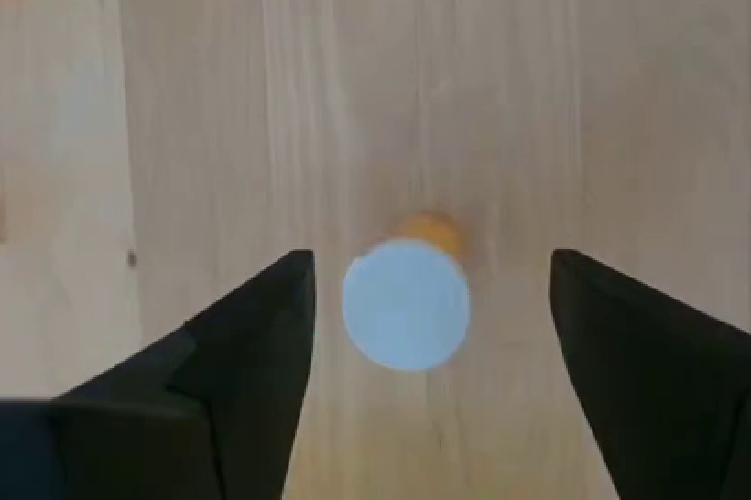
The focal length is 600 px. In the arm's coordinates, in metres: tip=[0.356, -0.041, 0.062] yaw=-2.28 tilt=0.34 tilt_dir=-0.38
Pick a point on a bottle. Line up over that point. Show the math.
Bottle: at (407, 306)
Where the gripper would land: (438, 269)
Gap right in the image ~ -0.006 m
Gap up in the image ~ -0.007 m
Image right, in the arm's axes = (cos(yaw), sin(yaw)) = (cos(-2.28), sin(-2.28)) = (-0.651, -0.759)
Image up, in the arm's axes = (-sin(yaw), cos(yaw)) = (0.759, -0.651)
Move = gap right * image right + gap up * image up = -0.006 * (-0.651, -0.759) + (-0.007) * (0.759, -0.651) = (-0.001, 0.009) m
Target = tip + move = (0.356, -0.041) + (-0.001, 0.009) = (0.355, -0.032) m
Distance to move = sqrt((-0.001)**2 + 0.009**2) = 0.009 m
Already lined up (within 0.02 m)? 0.009 < 0.02, so yes
